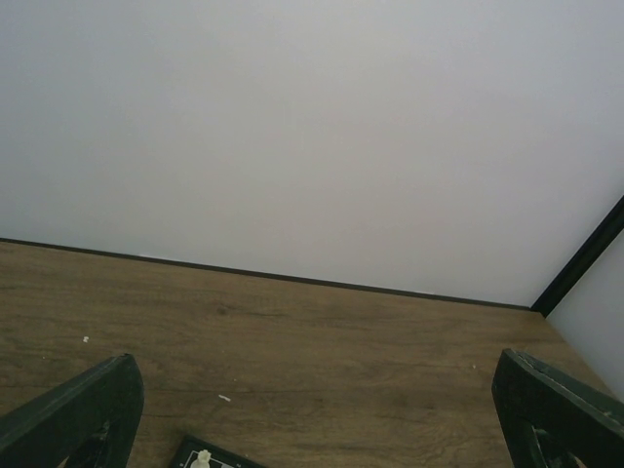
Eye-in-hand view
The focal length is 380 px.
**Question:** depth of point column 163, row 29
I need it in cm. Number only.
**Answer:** 46.4

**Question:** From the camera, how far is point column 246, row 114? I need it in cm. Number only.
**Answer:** 54.1

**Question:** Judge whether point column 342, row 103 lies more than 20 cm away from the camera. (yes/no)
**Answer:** Yes.

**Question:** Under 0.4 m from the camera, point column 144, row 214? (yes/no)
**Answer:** No.

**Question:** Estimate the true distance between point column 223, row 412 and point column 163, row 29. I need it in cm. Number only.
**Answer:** 46.5

